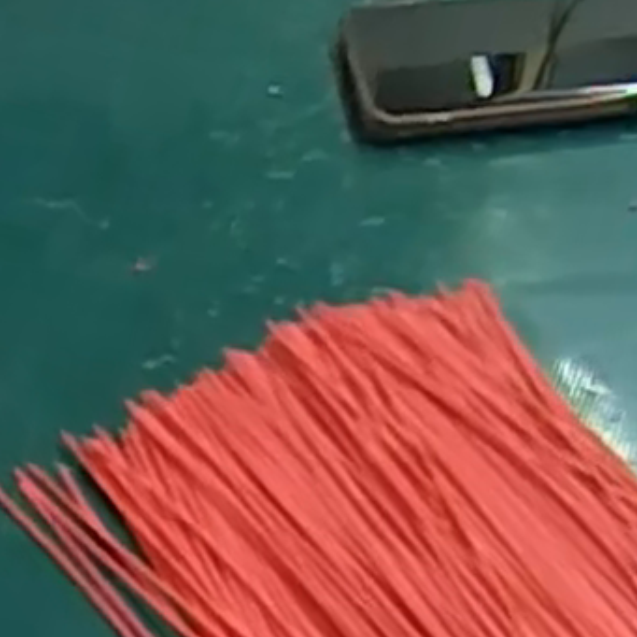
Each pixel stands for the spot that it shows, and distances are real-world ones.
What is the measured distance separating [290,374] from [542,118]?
15.5cm

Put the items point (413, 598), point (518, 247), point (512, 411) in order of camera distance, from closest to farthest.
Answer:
point (413, 598) → point (512, 411) → point (518, 247)

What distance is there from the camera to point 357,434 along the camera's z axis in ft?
1.155

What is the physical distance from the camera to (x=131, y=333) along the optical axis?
40.5cm

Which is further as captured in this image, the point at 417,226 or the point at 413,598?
the point at 417,226

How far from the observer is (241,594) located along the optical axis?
0.326 meters

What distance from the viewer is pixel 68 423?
375mm

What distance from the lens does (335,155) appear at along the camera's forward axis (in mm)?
469

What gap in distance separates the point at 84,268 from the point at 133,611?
0.432 feet

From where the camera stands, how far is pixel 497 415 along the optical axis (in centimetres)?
35.6

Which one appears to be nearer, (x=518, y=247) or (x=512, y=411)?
(x=512, y=411)

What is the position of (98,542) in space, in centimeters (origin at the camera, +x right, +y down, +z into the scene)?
(-5.3, 5.4, 34.4)

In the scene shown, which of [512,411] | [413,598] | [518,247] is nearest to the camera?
[413,598]

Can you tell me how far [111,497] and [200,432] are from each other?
0.028 m

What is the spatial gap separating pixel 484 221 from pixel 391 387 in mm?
94

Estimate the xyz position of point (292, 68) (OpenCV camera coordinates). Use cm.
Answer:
(-0.9, -8.7, 50.7)

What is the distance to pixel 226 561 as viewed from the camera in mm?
334

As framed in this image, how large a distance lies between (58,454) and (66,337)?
0.050 metres

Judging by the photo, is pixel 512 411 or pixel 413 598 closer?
pixel 413 598

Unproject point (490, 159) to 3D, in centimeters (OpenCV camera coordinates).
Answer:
(5.5, -5.1, 46.9)

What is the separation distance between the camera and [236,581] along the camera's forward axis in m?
0.329

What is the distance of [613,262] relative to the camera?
421 millimetres

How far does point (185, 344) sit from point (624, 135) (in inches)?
6.53
